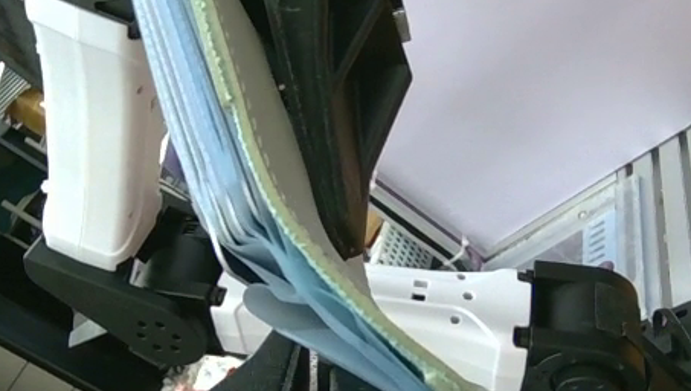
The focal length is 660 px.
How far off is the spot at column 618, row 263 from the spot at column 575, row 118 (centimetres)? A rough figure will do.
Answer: ~15 centimetres
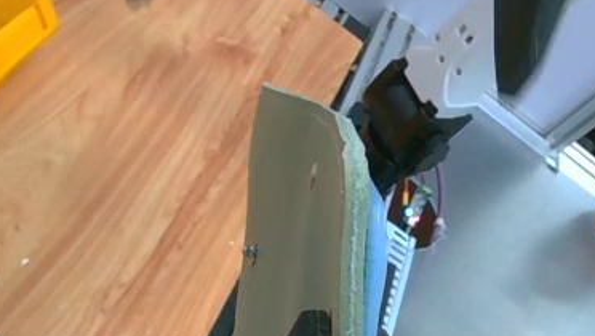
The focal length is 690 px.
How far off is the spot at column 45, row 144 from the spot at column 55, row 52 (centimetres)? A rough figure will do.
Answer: ~9 centimetres
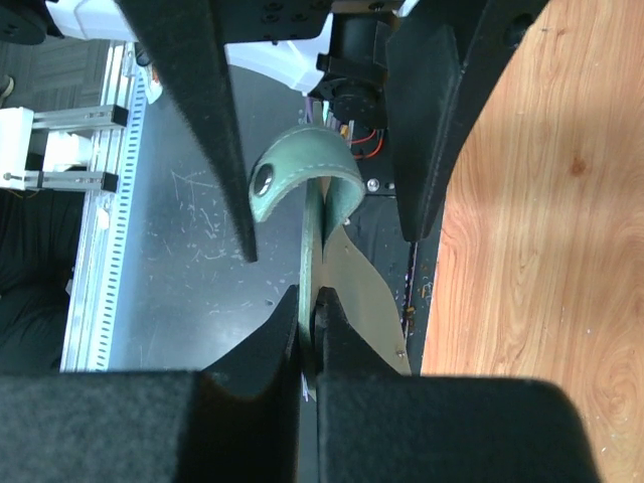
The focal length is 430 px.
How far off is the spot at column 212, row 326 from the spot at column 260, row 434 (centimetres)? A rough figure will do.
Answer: ~55 centimetres
